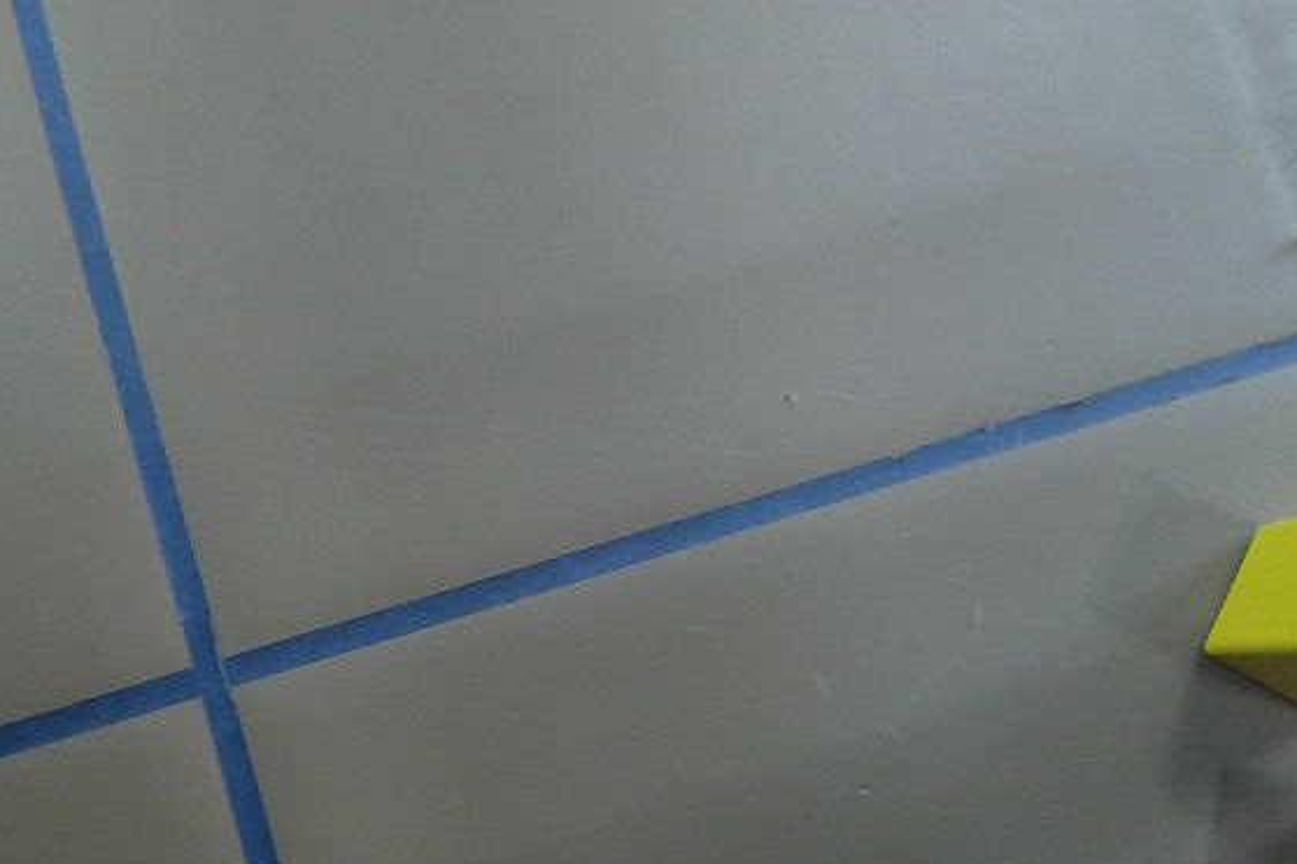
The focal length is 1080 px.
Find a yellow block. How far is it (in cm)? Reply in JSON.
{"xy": [1274, 634], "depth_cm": 32.5}
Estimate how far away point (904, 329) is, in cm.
36.7
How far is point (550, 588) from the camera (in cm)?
35.3
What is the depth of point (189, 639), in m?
0.345
